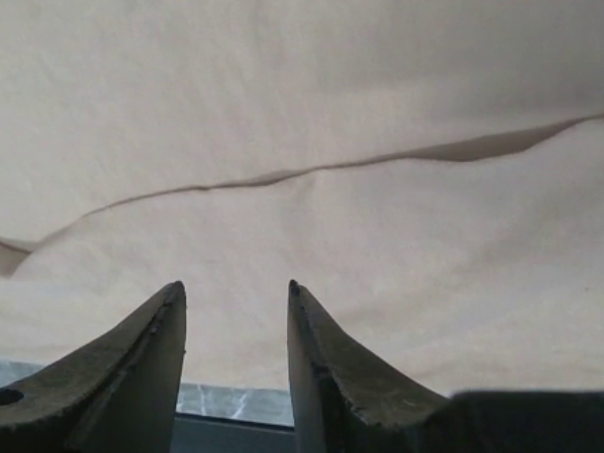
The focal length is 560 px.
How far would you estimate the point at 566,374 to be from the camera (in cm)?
23.6

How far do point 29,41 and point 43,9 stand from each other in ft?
0.057

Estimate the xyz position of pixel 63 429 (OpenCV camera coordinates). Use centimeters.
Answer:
(-2.6, 2.2, 5.9)

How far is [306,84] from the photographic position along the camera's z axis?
0.619 feet

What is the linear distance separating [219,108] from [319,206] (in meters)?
0.053

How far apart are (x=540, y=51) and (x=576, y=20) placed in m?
0.011

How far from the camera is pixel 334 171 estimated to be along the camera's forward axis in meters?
0.205

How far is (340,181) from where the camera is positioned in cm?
20.8

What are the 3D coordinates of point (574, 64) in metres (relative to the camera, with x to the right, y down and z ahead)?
(0.076, -0.045, 0.162)

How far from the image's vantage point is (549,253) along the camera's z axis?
0.665ft

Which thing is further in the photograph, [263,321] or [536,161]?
[263,321]

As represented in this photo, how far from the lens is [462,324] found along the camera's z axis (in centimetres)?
23.5

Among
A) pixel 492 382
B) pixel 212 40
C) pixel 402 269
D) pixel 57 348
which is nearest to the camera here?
pixel 212 40

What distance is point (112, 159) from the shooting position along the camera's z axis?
23.5 centimetres

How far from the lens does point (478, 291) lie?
0.730ft

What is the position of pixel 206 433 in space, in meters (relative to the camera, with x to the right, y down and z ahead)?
(-0.062, 0.134, 0.357)

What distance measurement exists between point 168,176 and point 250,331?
93 mm

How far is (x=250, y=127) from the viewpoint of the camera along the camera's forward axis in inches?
8.08

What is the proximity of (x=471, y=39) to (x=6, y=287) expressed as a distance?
0.964ft

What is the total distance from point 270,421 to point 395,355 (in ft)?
0.350

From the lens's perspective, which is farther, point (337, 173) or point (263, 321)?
point (263, 321)

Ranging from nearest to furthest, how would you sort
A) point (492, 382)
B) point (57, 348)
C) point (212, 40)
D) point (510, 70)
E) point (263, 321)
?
point (510, 70) < point (212, 40) < point (492, 382) < point (263, 321) < point (57, 348)

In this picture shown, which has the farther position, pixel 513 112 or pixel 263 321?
pixel 263 321
